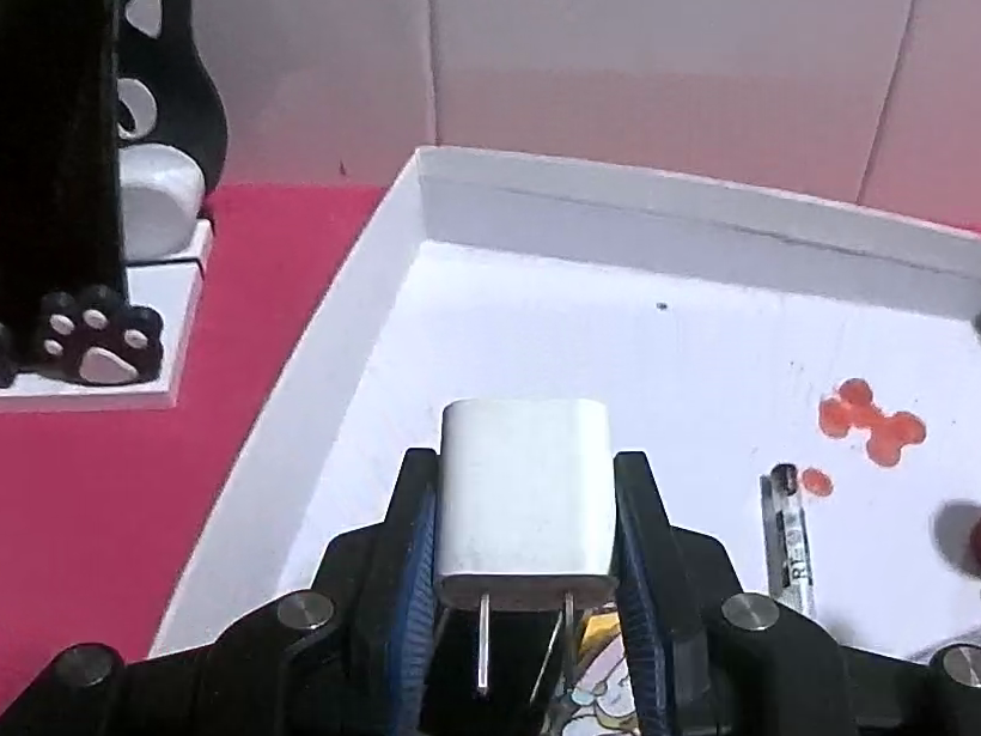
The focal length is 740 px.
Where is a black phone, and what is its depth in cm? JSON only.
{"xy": [34, 114], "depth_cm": 20.2}
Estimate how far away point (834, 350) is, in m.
0.251
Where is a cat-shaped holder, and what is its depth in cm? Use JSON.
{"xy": [170, 78], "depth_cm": 23.9}
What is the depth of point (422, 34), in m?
0.271
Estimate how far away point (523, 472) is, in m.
0.101
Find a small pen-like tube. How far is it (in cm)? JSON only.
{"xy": [788, 545], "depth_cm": 19.2}
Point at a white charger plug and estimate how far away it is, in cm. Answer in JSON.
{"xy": [526, 499], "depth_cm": 9.8}
